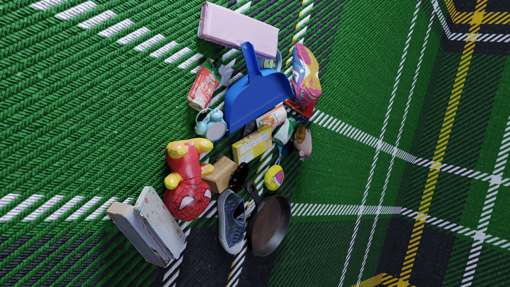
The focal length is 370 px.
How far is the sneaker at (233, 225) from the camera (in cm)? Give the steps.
Edges: (229, 189), (232, 254)
Real size parallel to the image plane ~ 20.4 cm
Size in the image = sqrt((232 - 229)**2 + (254 - 189)**2) = 65 px
Depth = focal length * real size / size in the image = 370 * 20.4 / 65 = 116.1 cm
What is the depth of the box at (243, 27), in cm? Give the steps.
Edges: (199, 18), (277, 43)
Real size parallel to the image plane ~ 21.5 cm
Size in the image = sqrt((277 - 199)**2 + (43 - 18)**2) = 82 px
Depth = focal length * real size / size in the image = 370 * 21.5 / 82 = 97.0 cm
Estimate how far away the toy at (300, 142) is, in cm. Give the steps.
Edges: (297, 127), (310, 156)
Real size parallel to the image plane ~ 11.5 cm
Size in the image = sqrt((310 - 297)**2 + (156 - 127)**2) = 32 px
Depth = focal length * real size / size in the image = 370 * 11.5 / 32 = 133.0 cm
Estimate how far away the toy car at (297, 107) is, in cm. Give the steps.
Edges: (283, 102), (314, 107)
Real size parallel to the image plane ~ 11.1 cm
Size in the image = sqrt((314 - 283)**2 + (107 - 102)**2) = 31 px
Depth = focal length * real size / size in the image = 370 * 11.1 / 31 = 132.5 cm
